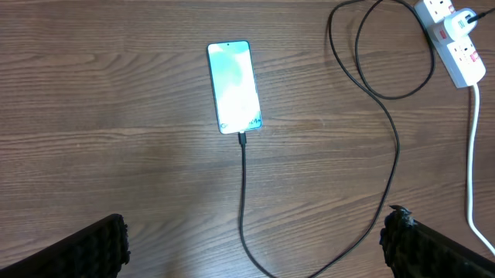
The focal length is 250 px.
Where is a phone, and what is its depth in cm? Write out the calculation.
Location: (229, 54)
Endpoints: (227, 42), (241, 130)
Size in pixels = √((241 - 227)² + (130 - 42)²) = 89 px
Actual size ≈ 15.6 cm
Distance = focal length × actual size / size in pixels = 250 × 15.6 / 89 = 43.8 cm
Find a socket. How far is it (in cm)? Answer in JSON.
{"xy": [458, 52], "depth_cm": 50.8}
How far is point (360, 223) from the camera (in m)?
0.494
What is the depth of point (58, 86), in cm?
39.5
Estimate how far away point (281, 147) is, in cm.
46.3
